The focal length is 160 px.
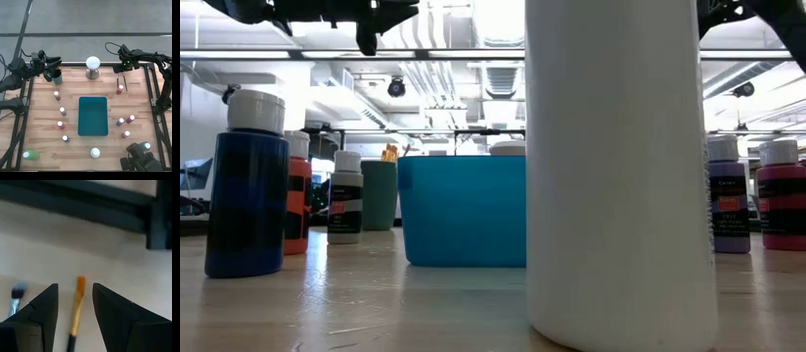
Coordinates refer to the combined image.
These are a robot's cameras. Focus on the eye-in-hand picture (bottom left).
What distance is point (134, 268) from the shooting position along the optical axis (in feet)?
0.39

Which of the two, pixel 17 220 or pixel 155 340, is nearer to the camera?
pixel 155 340

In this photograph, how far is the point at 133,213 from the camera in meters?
0.10

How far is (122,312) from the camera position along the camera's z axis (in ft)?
0.23

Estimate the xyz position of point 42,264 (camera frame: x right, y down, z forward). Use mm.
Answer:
(-33, -1, 113)

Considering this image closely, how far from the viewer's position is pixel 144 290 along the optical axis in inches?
4.85

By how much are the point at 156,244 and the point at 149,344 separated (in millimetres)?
55

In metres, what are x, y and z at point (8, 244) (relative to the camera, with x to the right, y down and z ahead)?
(-0.057, -0.016, 0.108)

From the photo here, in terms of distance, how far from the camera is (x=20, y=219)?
106 millimetres

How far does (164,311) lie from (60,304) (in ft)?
0.26

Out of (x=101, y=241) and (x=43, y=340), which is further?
(x=101, y=241)

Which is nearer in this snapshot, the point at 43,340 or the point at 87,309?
the point at 43,340

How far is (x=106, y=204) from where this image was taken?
0.10m

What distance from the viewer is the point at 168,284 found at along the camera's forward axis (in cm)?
12.4

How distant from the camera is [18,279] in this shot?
0.11 meters

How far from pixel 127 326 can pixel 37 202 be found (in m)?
0.09

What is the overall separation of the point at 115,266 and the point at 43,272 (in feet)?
0.18
